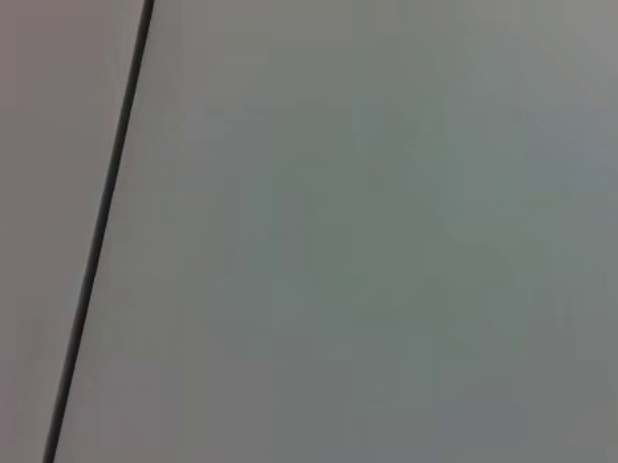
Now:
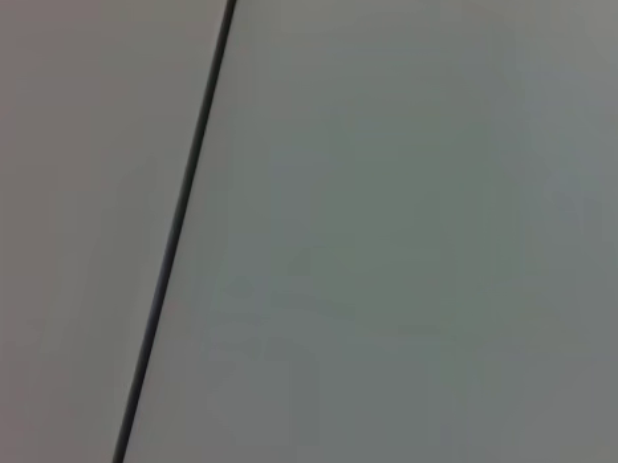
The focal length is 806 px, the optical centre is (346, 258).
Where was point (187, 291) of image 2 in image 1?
[95, 369]
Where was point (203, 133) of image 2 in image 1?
[107, 210]
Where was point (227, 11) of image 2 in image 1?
[128, 90]
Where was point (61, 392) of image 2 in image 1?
out of view
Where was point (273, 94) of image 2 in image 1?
[177, 170]
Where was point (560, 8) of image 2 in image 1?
[448, 82]
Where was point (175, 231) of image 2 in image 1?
[81, 309]
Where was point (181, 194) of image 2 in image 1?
[86, 272]
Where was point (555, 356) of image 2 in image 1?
[459, 412]
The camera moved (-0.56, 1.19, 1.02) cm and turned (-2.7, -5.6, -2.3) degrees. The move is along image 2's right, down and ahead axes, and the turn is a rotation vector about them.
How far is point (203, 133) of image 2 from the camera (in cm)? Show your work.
In image 1: (107, 210)
Lens distortion: small
Corrected for the turn = (107, 210) rotated by (2.7, 5.6, 2.3) degrees = (193, 165)
Parallax in y = 165 - 133 = 32 px
Pixels from centre = 165 - 258 = -93 px
Depth = (focal length · move down - pixels from centre · move ahead) / parallax = (806 · 1.19 - (-93) · 1.02) / 32 = (959.14 - (-94.86)) / 32 = 1054 / 32 = 32.9 cm
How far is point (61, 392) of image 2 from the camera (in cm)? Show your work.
In image 1: out of view, so can't triangulate
Depth by eye ≈ 30.4 cm
